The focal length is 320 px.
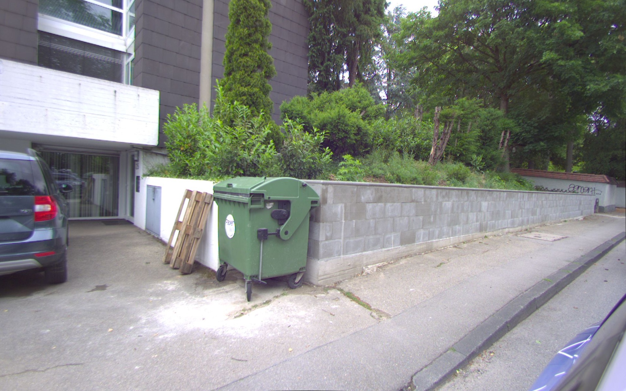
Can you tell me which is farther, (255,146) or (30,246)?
(255,146)

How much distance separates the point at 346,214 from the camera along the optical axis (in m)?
4.78

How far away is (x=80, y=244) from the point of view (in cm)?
644

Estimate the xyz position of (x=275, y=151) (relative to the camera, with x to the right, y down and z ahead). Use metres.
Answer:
(-0.66, -0.77, 6.35)

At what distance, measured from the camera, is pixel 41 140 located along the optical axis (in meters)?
8.13

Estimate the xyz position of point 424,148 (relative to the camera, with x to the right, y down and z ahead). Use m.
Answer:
(5.02, -1.82, 13.99)

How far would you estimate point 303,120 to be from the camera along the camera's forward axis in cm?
764

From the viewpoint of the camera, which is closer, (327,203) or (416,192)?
(327,203)

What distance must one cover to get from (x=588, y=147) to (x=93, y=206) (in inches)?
1137

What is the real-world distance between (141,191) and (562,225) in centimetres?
1370

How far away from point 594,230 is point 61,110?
15.3 m

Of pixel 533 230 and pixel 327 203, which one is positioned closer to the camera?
pixel 327 203

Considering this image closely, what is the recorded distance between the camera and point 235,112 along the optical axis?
577 centimetres

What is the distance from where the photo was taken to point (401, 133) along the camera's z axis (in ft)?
39.6

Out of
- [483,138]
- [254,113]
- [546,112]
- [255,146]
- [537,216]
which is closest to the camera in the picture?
[255,146]

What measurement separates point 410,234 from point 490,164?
1085 cm

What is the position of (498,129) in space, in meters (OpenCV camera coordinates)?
(8.41, -2.65, 14.35)

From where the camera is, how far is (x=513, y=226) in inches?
375

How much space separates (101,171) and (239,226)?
27.1 feet

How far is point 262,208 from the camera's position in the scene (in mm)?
3849

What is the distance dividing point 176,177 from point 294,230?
397 centimetres

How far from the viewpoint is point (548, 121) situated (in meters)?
17.9

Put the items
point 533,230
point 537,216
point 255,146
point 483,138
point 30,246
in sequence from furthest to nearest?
point 483,138, point 537,216, point 533,230, point 255,146, point 30,246
